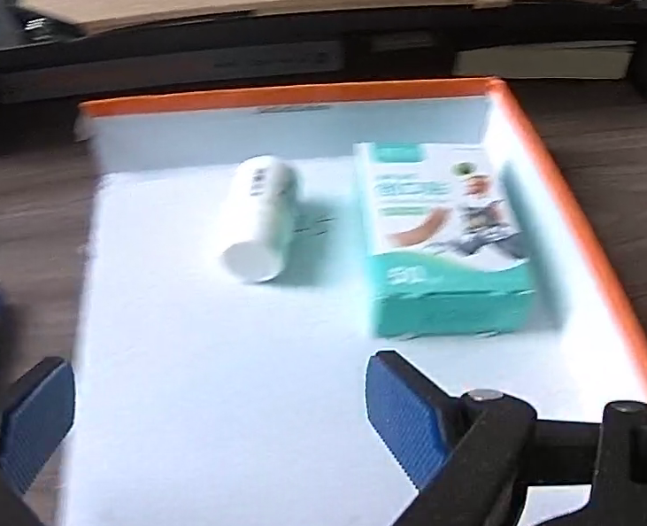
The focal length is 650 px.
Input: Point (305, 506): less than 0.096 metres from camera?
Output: No.
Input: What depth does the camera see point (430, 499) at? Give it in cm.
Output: 7.1 centimetres.
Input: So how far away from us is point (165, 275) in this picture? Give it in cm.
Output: 30.8 centimetres.
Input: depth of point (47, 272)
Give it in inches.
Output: 12.1 inches.
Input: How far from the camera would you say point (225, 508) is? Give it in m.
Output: 0.234 metres.
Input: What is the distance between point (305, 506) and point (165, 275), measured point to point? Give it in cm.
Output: 13.1 centimetres.
